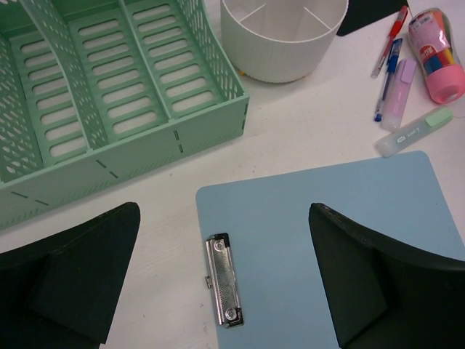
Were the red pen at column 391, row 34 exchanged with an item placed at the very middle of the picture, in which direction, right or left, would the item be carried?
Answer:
right
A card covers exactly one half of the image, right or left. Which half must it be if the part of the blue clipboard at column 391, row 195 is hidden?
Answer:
right
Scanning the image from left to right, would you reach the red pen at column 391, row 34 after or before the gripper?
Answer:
after
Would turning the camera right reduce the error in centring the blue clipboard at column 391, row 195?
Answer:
yes
